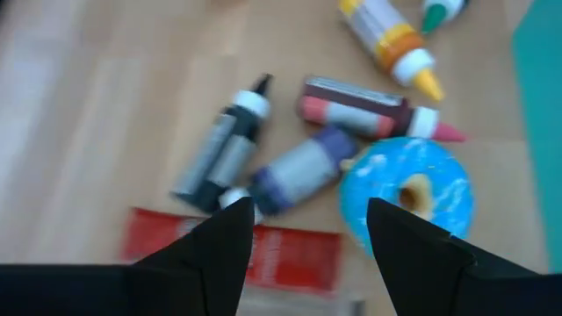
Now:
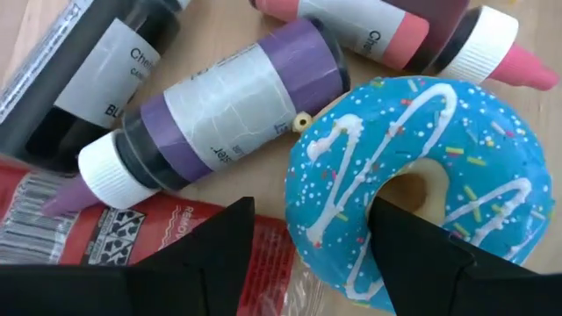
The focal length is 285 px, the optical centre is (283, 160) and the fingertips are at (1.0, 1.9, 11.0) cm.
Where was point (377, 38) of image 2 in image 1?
[368, 128]
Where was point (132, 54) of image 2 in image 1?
[243, 147]
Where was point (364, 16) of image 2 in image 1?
[360, 119]
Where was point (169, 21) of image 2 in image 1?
[257, 129]
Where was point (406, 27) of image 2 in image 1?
[381, 122]
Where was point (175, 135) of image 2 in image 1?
[274, 184]
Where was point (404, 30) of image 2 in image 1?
[380, 123]
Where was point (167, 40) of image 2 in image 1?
[257, 139]
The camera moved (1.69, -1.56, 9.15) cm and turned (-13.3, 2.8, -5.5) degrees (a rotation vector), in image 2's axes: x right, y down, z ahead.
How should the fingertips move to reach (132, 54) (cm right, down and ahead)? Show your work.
Same point in image 1: (243, 147)
Lens distortion: small
With the camera's turn undone = (243, 147) rotated by (13.3, -2.8, 5.5) degrees = (232, 74)
Parallax in x = 232 - 132 = 100 px
Pixels from centre = 232 - 283 = -51 px
Depth = (focal length · move right - pixels from centre · move ahead) / parallax = (285 · 1.69 - (-51) · 9.15) / 100 = (481.65 - (-466.65)) / 100 = 948.3 / 100 = 9.5 cm
Right of the camera = (x - centre x) · depth / focal length = (132 - 283) · 9.5 / 285 = -5.0 cm
Down from the camera = (y - centre y) · depth / focal length = (54 - 160) · 9.5 / 285 = -3.5 cm
From the fingertips = (right, down, depth) - fingertips = (-5.0, -3.5, 9.5) - (1.0, 1.9, 11.0) = (-6.0, -5.4, -1.5) cm
Between the fingers? no
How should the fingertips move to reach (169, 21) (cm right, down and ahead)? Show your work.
Same point in image 1: (257, 129)
Lens distortion: small
With the camera's turn undone = (257, 129) rotated by (13.3, -2.8, 5.5) degrees = (248, 55)
Parallax in x = 248 - 169 = 79 px
Pixels from centre = 248 - 283 = -35 px
Depth = (focal length · move right - pixels from centre · move ahead) / parallax = (285 · 1.69 - (-35) · 9.15) / 79 = (481.65 - (-320.25)) / 79 = 801.9 / 79 = 10.2 cm
Right of the camera = (x - centre x) · depth / focal length = (169 - 283) · 10.2 / 285 = -4.1 cm
Down from the camera = (y - centre y) · depth / focal length = (21 - 160) · 10.2 / 285 = -5.0 cm
From the fingertips = (right, down, depth) - fingertips = (-4.1, -5.0, 10.2) - (1.0, 1.9, 11.0) = (-5.1, -6.9, -0.8) cm
Between the fingers? no
